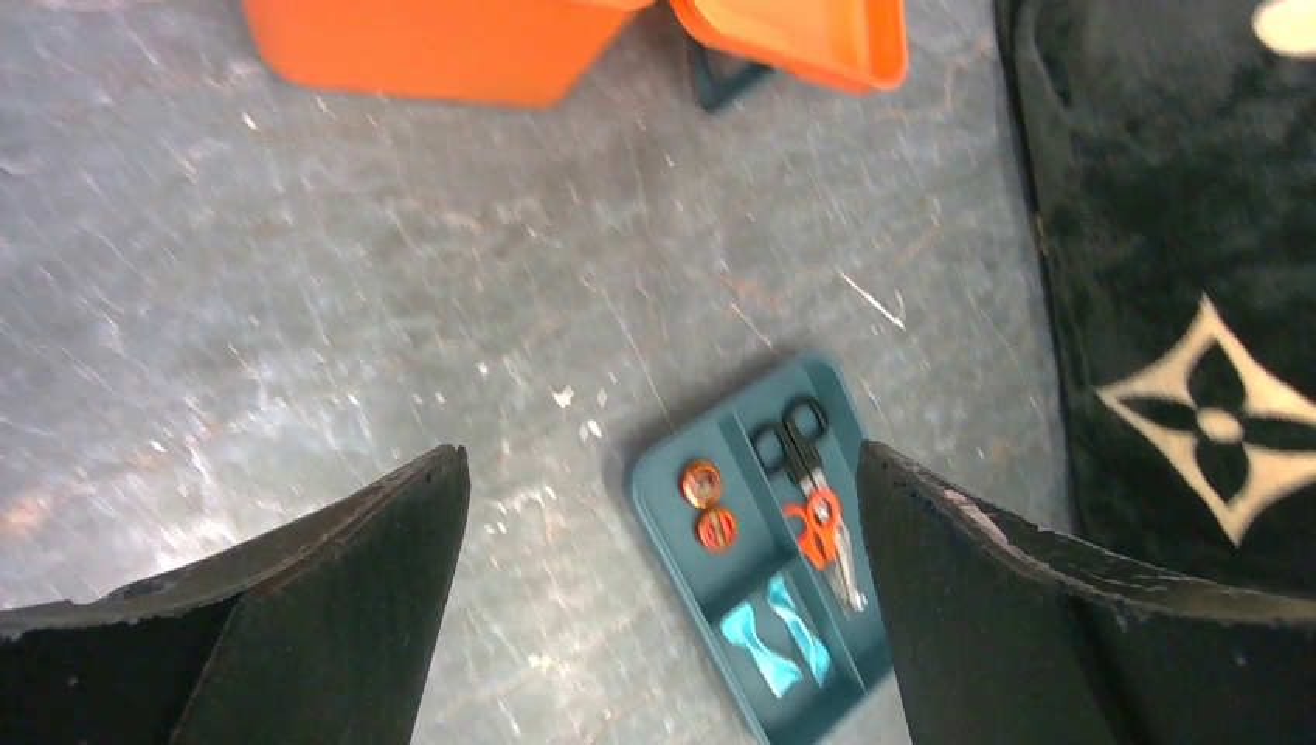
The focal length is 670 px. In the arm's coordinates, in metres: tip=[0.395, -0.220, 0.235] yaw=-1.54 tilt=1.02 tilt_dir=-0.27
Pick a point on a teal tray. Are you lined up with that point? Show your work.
Teal tray: pixel (723, 578)
Where the gripper would land if lowered vertically: (481, 438)
Error right in the image: about 0.145 m
Error up in the image: about -0.088 m
Image right, in the arm's axes = (cos(yaw), sin(yaw)) = (cos(-1.54), sin(-1.54)) = (0.031, -1.000)
Image up, in the arm's axes = (-sin(yaw), cos(yaw)) = (1.000, 0.031)
Move = error right * image right + error up * image up = 0.145 * (0.031, -1.000) + (-0.088) * (1.000, 0.031) = (-0.084, -0.148) m
New position = tip + move = (0.395, -0.220) + (-0.084, -0.148) = (0.311, -0.368) m
Distance to move = sqrt((-0.084)^2 + (-0.148)^2) = 0.170 m
Lined up (within 0.02 m)? 0.170 >= 0.02, so no
